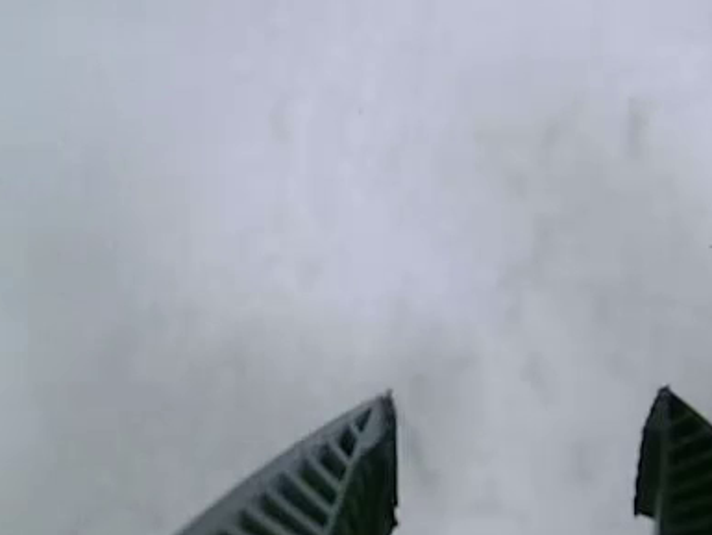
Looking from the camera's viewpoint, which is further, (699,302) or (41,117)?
(41,117)

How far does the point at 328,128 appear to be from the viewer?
22.2cm

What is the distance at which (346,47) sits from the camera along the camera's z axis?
23.0 cm

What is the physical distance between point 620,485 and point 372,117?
111 mm

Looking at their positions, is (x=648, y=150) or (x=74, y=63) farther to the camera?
(x=74, y=63)

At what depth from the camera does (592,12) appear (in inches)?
8.50

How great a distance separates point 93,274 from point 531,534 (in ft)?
0.415

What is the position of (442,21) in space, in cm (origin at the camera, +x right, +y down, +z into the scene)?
(2.4, -6.7, 22.6)

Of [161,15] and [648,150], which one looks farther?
[161,15]

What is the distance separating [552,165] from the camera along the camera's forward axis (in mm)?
202

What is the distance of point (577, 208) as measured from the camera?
0.646 ft

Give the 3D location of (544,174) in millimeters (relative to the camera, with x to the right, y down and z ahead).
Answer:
(46, -23, 202)

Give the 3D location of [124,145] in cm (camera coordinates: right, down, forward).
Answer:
(-6.2, -3.3, 23.5)

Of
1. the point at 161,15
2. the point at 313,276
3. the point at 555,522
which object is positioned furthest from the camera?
the point at 161,15

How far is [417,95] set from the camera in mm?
219

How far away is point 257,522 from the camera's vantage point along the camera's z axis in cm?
10.1

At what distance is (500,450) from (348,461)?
0.252ft

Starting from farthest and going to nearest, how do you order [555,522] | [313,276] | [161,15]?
[161,15]
[313,276]
[555,522]

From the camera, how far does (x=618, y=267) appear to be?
0.620 feet

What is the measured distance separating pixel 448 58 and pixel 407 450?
0.104m

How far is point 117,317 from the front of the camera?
0.708 feet

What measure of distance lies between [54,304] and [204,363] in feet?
0.148
